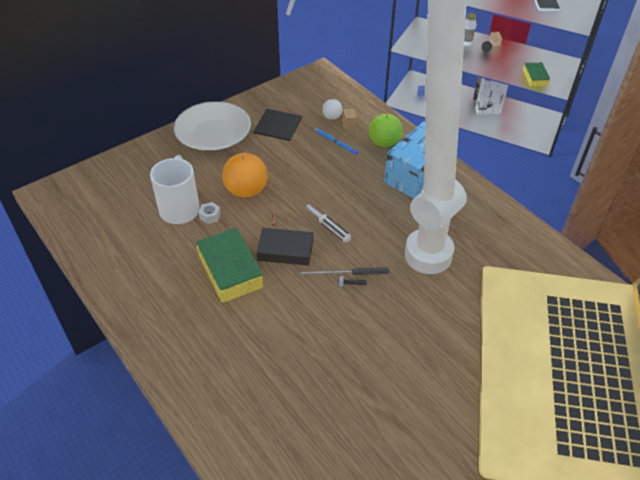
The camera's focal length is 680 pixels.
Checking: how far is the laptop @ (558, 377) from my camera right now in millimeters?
963 millimeters, roughly.
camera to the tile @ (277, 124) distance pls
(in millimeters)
I'd say 1347 millimeters.
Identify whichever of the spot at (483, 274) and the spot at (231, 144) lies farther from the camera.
The spot at (231, 144) is the more distant one.
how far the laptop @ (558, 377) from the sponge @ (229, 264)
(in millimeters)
About 515 millimeters, straight-line.
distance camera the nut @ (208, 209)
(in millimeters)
Estimated at 1186 millimeters.
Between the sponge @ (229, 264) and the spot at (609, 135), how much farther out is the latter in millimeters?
My estimate is 621 millimeters.
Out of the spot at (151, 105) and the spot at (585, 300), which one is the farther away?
The spot at (151, 105) lies farther out.
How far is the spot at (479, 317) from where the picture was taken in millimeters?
Somewhere near 1046 millimeters.
